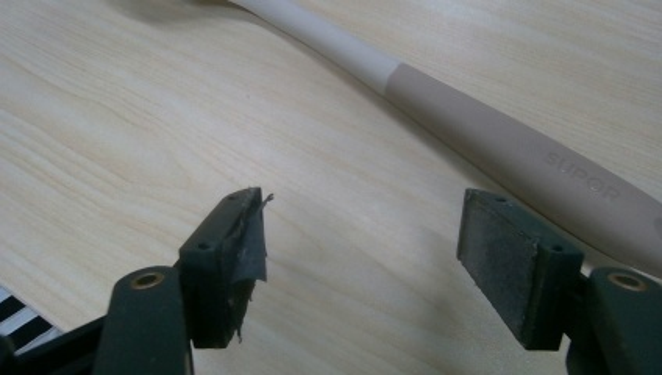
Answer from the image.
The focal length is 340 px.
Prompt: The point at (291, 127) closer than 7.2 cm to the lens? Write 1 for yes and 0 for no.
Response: 0

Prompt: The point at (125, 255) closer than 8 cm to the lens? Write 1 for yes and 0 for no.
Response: 0

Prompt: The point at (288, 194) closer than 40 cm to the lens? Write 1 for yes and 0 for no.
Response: 1

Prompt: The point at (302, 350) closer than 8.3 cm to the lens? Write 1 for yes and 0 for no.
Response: 0

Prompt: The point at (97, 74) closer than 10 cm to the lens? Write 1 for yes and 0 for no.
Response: 0

